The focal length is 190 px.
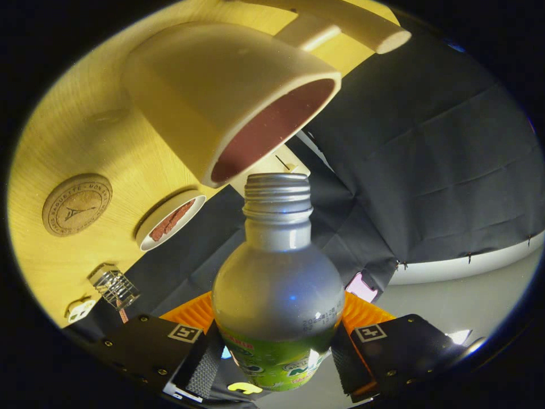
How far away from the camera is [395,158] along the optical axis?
699 millimetres

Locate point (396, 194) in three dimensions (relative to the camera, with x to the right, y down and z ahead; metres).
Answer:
(0.645, -0.067, 0.817)

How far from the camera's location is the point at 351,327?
0.068m

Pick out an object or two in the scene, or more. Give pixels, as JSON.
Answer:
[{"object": "white band", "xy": [474, 262]}]

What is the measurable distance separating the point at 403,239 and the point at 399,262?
32.4 centimetres

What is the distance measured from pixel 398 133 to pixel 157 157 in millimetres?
851

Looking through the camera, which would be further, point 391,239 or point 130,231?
point 391,239

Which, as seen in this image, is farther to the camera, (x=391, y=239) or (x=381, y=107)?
(x=391, y=239)

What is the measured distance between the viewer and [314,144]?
2.890ft

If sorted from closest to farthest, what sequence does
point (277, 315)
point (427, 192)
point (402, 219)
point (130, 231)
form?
point (277, 315), point (130, 231), point (427, 192), point (402, 219)

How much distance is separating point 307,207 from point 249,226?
0.089 ft

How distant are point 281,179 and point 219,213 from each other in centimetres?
62.6

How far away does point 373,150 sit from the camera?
73.7 cm

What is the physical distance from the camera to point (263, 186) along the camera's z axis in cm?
7.4

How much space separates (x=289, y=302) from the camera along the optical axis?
63mm

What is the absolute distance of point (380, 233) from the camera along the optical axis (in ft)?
3.412

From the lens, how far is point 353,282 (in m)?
0.885

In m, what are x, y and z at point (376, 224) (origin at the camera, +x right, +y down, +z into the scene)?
(0.635, 0.132, 1.011)
